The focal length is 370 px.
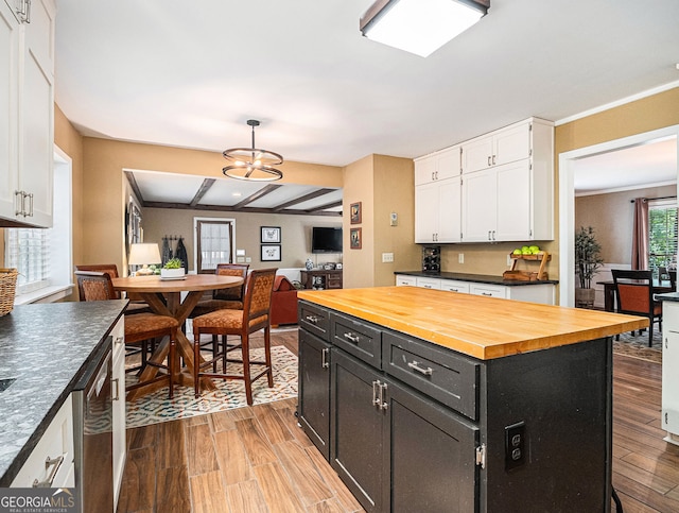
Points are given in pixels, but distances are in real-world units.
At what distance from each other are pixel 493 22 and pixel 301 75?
131cm

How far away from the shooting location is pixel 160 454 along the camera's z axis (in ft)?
7.02

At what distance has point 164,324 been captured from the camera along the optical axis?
9.24ft

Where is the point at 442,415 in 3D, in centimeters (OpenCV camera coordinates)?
(33, 50, 117)

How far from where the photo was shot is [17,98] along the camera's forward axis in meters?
1.38

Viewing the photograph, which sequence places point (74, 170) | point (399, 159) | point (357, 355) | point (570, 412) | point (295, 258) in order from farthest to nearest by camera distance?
point (295, 258) > point (399, 159) > point (74, 170) > point (357, 355) > point (570, 412)

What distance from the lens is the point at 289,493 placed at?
1799 millimetres

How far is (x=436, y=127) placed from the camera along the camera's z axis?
388cm

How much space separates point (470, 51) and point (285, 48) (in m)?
1.19

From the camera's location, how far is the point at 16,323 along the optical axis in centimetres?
156

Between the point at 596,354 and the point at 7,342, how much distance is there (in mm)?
2046

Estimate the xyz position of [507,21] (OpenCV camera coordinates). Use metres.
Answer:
(0.95, -1.32, 2.07)

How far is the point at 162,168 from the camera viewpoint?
453cm

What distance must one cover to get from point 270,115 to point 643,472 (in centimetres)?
369

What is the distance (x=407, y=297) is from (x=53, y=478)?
165cm

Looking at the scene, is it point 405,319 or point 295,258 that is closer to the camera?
point 405,319

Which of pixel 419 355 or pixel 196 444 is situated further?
pixel 196 444

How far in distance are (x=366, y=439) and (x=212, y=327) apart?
172 centimetres

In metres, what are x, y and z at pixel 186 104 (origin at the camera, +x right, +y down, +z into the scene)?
(-1.34, -1.33, 3.22)

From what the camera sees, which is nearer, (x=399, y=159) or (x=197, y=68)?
(x=197, y=68)

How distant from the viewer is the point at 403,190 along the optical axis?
518cm

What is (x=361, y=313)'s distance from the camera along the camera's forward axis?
1632mm

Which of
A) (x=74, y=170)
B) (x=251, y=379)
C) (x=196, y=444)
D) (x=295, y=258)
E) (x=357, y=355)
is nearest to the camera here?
(x=357, y=355)
